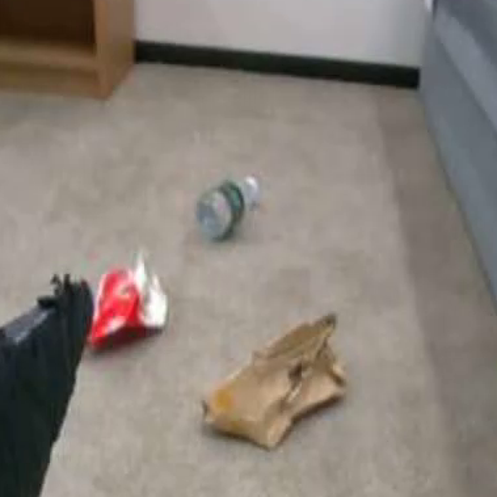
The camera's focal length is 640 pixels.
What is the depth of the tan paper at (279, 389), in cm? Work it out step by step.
Actual size ≈ 15.9 cm
Edges: (221, 432), (332, 350)
Apparent size = √((332 − 221)² + (432 − 350)²) = 138 px
Distance = focal length × actual size / apparent size = 640 × 15.9 / 138 = 73.7 cm
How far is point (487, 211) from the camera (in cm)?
103.3
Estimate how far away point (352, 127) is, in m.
1.57
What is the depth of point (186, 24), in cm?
181.4
